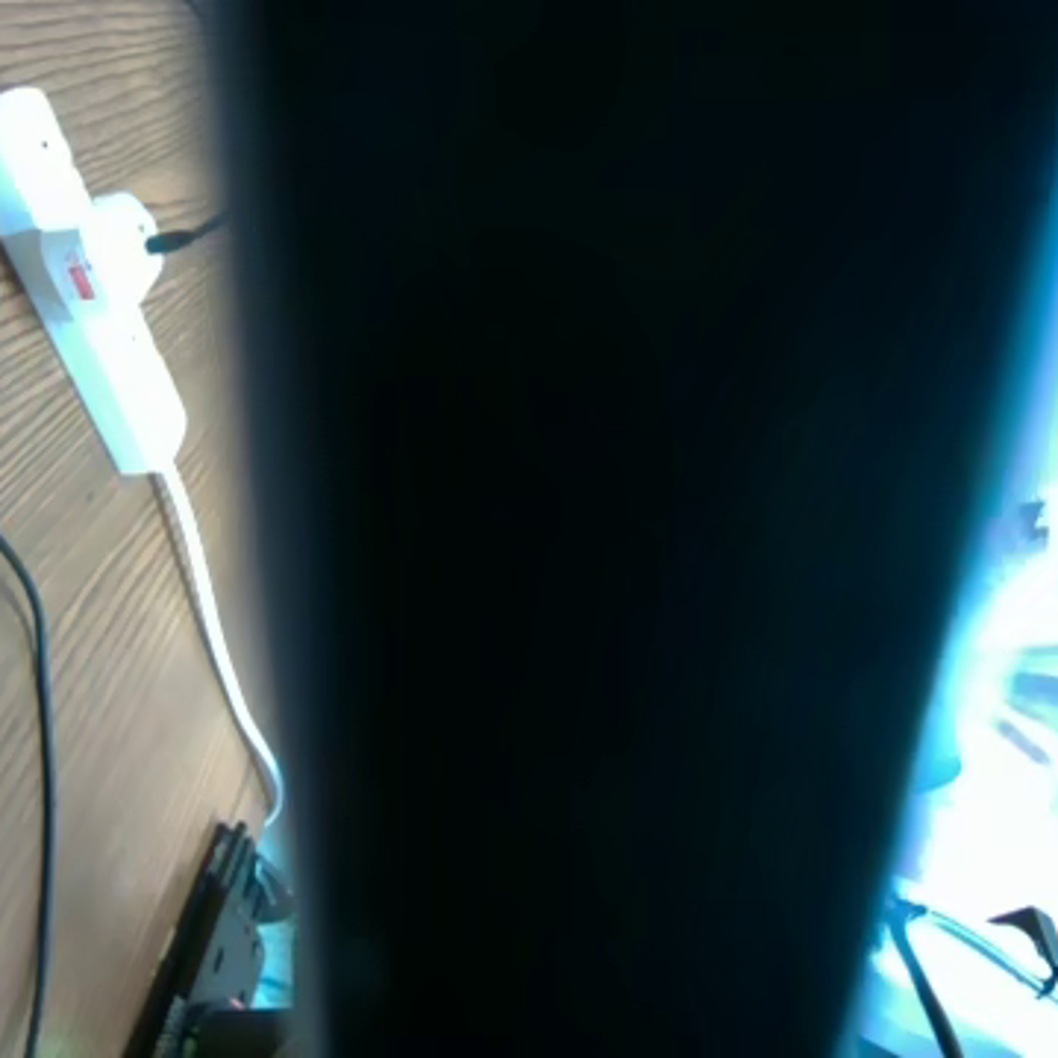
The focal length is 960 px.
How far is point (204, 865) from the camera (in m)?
0.594
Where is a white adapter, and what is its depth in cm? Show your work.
Location: (69, 233)
Endpoints: (5, 92), (181, 434)
Size in the image = √((181 - 5)² + (434 - 92)²) = 385 px
Actual size ≈ 19.8 cm
Depth = focal length × actual size / size in the image = 960 × 19.8 / 385 = 49.4 cm
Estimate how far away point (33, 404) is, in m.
0.479
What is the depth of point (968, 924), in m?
0.404
